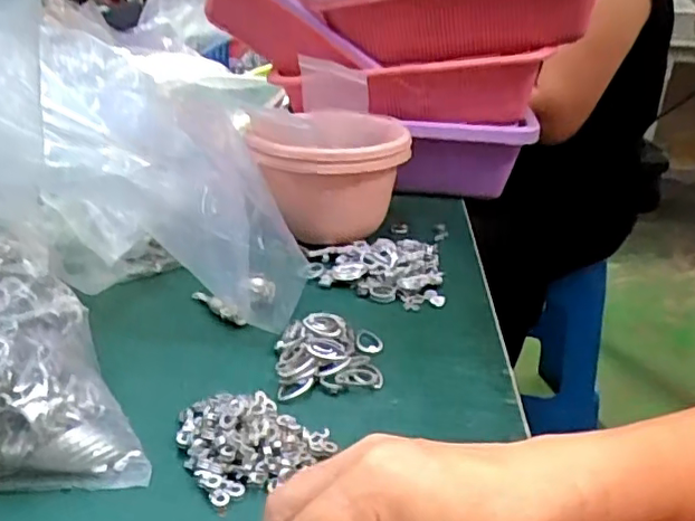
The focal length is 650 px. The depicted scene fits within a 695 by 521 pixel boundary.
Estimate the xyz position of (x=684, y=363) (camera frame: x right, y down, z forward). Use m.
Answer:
(0.896, 0.275, 1.733)

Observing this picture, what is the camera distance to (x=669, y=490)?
9.88 inches

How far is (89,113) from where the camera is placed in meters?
0.480

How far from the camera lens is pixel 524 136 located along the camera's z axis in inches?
26.48

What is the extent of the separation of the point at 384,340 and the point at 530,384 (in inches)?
48.80

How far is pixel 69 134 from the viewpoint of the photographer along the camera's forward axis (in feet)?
1.555

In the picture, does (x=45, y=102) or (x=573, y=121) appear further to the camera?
(x=573, y=121)

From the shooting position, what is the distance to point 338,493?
23.6 cm

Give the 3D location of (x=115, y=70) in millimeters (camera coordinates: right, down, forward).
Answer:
(-195, -159, 548)

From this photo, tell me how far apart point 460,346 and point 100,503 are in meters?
0.257

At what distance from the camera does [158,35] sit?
1126mm

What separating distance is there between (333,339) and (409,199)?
33.9 cm

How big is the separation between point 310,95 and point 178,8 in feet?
2.697

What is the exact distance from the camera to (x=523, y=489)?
238 millimetres

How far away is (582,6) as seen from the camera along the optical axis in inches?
23.83

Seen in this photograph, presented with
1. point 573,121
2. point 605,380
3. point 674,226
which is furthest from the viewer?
point 674,226

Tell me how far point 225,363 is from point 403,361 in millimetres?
120

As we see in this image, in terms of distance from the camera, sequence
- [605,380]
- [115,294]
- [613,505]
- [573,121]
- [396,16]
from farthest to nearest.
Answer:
[605,380], [573,121], [396,16], [115,294], [613,505]

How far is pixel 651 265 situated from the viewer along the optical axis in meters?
2.128

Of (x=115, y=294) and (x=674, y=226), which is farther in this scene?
(x=674, y=226)

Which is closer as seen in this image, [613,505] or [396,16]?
[613,505]

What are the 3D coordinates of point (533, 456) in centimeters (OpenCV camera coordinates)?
(7.4, 7.8, 25.8)

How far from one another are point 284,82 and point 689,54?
153.9 cm
